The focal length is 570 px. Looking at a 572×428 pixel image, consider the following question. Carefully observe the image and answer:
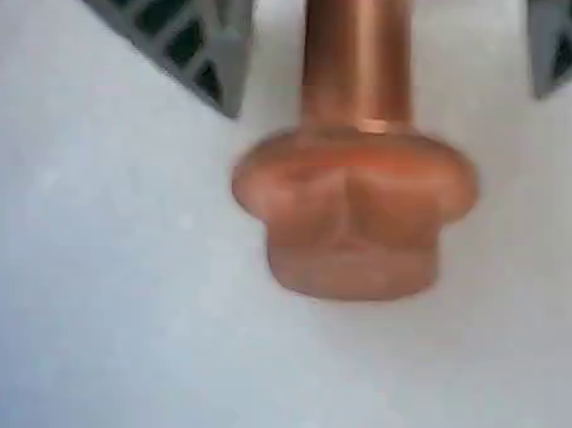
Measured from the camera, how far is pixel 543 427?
0.155 metres

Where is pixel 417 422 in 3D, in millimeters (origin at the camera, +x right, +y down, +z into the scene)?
(37, 59, 159)

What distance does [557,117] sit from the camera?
138 millimetres

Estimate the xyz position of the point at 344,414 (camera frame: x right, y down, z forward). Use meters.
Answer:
(0.017, 0.057, 0.161)

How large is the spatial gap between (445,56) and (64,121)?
0.098 meters

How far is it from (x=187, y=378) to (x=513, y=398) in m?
0.091

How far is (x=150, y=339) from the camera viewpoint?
0.164 m

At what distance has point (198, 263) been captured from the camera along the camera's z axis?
156 millimetres

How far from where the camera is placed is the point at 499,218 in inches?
5.74

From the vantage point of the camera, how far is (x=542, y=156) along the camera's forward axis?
0.461 ft

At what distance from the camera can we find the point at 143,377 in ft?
0.549

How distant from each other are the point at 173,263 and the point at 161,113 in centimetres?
4.0

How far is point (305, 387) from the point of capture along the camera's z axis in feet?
0.528

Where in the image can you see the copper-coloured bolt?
(357,208)

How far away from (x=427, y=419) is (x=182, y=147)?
0.331ft
